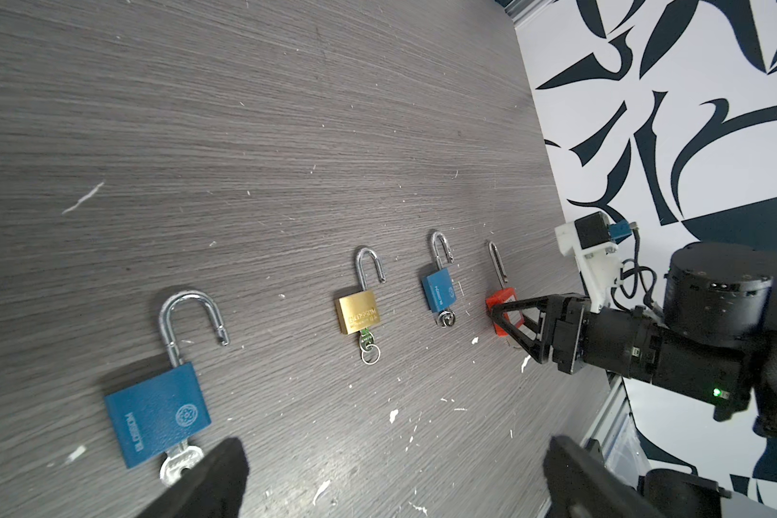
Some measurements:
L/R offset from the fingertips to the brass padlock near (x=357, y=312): 1.0 in to the left
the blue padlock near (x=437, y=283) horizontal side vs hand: Right
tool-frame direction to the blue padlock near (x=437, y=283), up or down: Down
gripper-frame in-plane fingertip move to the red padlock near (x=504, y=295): 5.6 in to the right, 4.4 in down
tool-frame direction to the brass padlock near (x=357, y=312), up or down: Down
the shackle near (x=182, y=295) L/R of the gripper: Left
